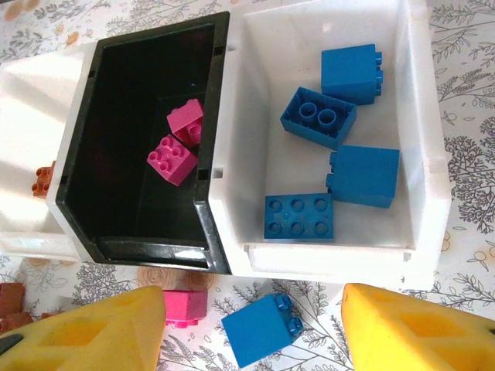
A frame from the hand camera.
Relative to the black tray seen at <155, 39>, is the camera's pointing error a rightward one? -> yes
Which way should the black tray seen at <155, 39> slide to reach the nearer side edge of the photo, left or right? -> left
